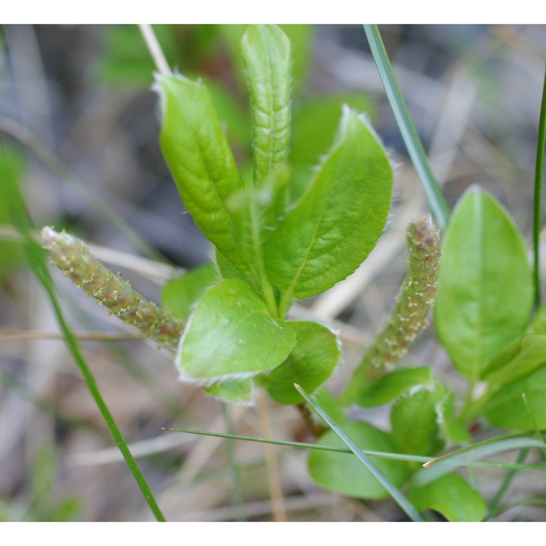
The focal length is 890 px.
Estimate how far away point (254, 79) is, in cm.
11.3
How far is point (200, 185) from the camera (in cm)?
11.0
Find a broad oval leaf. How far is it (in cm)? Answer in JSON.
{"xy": [481, 283], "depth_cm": 14.1}
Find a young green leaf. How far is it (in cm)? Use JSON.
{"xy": [334, 216], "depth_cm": 11.2}
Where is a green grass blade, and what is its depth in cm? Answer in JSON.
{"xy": [304, 446], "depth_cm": 12.3}
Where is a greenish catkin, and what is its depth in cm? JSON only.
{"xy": [404, 308], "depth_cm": 12.3}
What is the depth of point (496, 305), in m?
0.141
